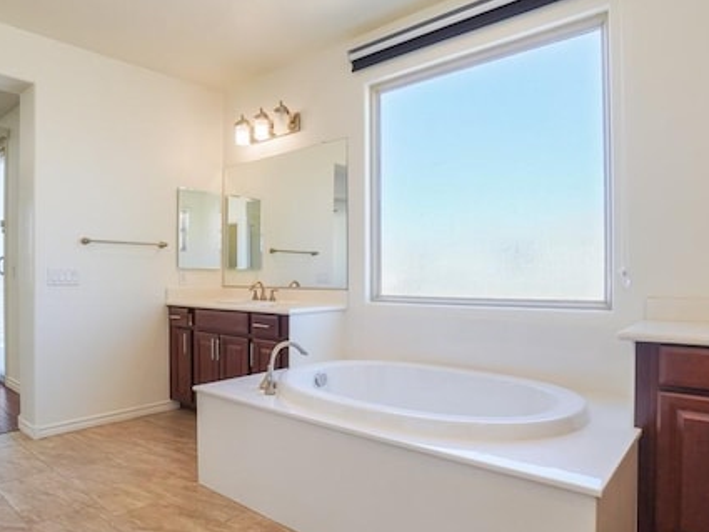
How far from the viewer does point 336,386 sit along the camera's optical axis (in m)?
2.59

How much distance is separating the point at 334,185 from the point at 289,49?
0.99 m

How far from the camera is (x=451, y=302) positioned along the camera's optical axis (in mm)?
2847

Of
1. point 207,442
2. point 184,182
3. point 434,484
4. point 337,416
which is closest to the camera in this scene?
point 434,484

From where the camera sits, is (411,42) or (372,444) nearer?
(372,444)

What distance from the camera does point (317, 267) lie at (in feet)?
11.3

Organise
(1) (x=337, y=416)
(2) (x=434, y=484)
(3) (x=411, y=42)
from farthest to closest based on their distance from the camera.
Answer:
(3) (x=411, y=42) > (1) (x=337, y=416) > (2) (x=434, y=484)

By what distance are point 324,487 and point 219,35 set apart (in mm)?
2724

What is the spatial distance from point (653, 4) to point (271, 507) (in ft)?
8.78

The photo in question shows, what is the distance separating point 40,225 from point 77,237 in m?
0.23

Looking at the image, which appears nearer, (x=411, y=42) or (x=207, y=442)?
(x=207, y=442)

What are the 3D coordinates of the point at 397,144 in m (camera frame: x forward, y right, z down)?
(3.14, 0.27, -0.78)

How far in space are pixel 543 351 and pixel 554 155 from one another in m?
0.97

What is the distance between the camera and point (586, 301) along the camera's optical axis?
2399mm

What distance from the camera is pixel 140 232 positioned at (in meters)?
3.53

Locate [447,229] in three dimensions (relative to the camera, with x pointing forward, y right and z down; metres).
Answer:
(2.93, 0.55, -0.22)

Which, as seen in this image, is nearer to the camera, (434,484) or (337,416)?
(434,484)

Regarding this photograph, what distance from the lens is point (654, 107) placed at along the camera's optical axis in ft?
7.02

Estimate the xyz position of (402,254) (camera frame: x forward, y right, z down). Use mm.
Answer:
(3108, 298, -74)

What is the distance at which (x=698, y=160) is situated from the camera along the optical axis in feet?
6.70

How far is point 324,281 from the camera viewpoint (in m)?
3.38

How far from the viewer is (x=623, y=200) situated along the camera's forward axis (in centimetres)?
222

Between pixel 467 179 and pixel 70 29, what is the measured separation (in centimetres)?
258
